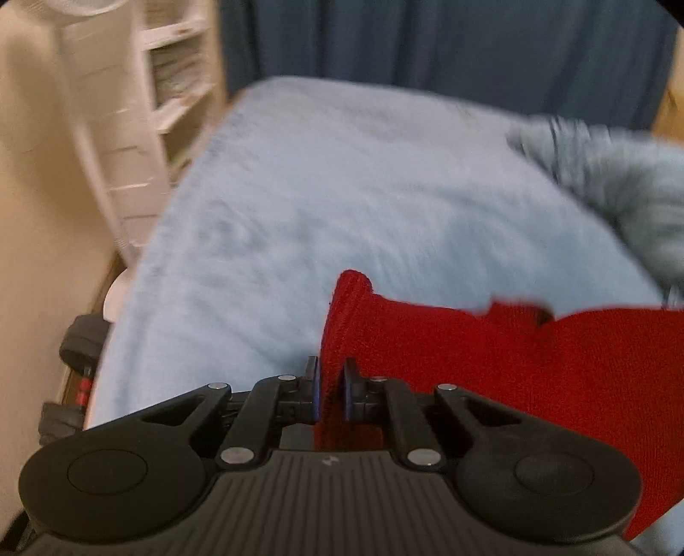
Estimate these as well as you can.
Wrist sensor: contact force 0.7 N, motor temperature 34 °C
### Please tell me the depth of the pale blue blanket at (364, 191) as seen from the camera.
50.3 centimetres

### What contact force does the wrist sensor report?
0.7 N

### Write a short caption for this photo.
A black gripper holds up a piece of fabric in a bedroom.

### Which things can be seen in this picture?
A black gripper, a red garment or cloth, a bed with light blue bedding, a dark blue curtain and a white shelf unit are in view.

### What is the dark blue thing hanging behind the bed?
A curtain

